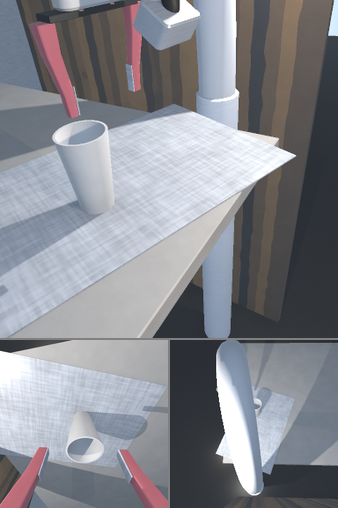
Q1. Please compute the straight-line distance between the cup at x=83, y=445 and the surface at x=89, y=432.
Options: 0.064 meters | 0.041 meters
A1. 0.064 meters

Q2. Is the cup at x=83, y=445 nearer than 0.5 meters to the camera or not?
Options: Yes | No
A2. Yes

Q3. How far is the surface at x=147, y=458 from where the picture was taken?
Options: 0.377 meters | 0.579 meters | 1.367 meters | 0.889 meters
A3. 0.377 meters

Q4. What's the depth of the surface at x=132, y=411 in this frame?
Options: 0.057 meters | 0.123 meters | 0.267 meters
A4. 0.267 meters

Q5. Say whether the surface at x=37, y=364 is located less than 0.08 meters from the camera that shot this.
Options: No | Yes
A5. No

Q6. Between the surface at x=147, y=458 and the surface at x=37, y=364, what's the distance?
Options: 0.621 meters | 0.310 meters | 0.219 meters | 0.439 meters
A6. 0.439 meters

Q7. How far does the surface at x=138, y=444 lie from the point of view of this shot?
Options: 1.017 meters | 0.485 meters | 0.703 meters | 0.335 meters
A7. 0.335 meters

